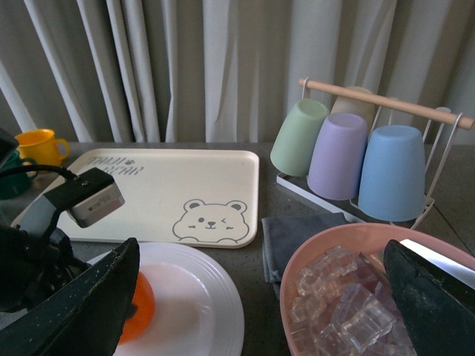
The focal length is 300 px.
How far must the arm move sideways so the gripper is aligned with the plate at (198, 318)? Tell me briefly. 5.0 cm to the left, more or less.
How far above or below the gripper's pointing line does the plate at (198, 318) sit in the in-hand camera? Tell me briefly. A correction of 21.5 cm down.
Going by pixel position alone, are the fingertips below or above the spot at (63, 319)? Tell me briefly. In the photo, the fingertips are above the spot at (63, 319).
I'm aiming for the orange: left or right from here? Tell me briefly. From what I can see, left.
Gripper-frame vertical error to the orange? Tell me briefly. Move 17.5 cm down.
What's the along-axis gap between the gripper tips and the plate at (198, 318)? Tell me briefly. 12.3 cm in the pointing direction.
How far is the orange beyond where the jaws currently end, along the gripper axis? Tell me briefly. Around 9.0 cm forward.
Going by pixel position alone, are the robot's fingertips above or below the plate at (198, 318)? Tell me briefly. In the camera image, the robot's fingertips are above the plate at (198, 318).
